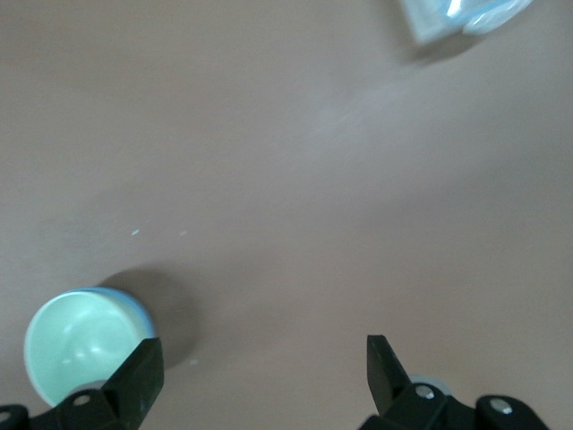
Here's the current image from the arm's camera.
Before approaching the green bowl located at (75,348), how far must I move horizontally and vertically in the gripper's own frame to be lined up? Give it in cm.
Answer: left 24.4, down 12.7
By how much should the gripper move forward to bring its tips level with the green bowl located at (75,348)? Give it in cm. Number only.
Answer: 23.9
